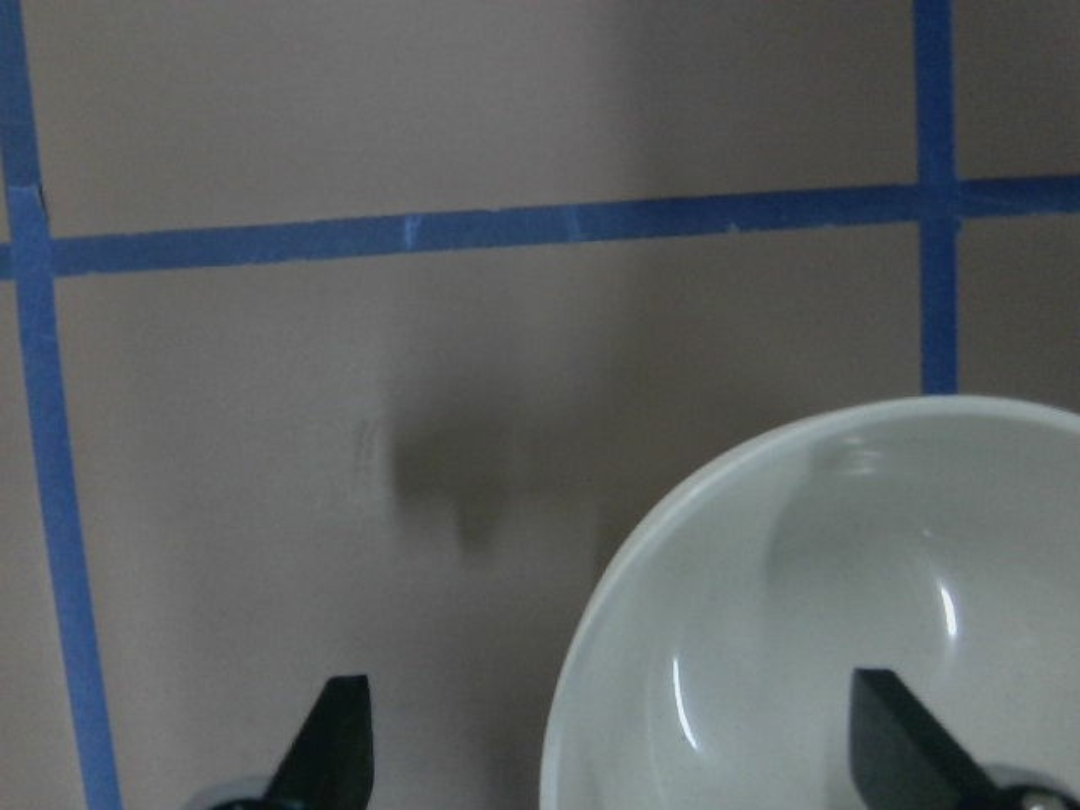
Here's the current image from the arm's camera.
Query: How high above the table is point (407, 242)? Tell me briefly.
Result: Point (407, 242) is 0.000 m above the table.
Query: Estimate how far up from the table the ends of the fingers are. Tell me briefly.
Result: The fingertips are 0.053 m off the table.
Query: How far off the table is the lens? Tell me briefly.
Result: The lens's height over the table is 0.205 m.
